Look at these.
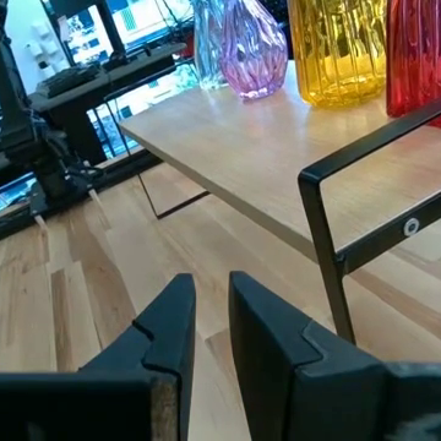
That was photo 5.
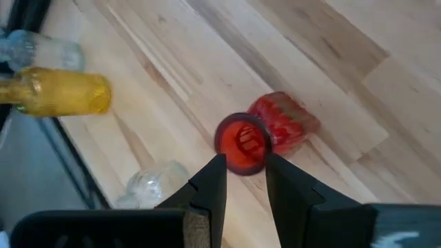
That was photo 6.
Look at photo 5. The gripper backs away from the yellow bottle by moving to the left.
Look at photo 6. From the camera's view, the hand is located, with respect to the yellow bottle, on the right.
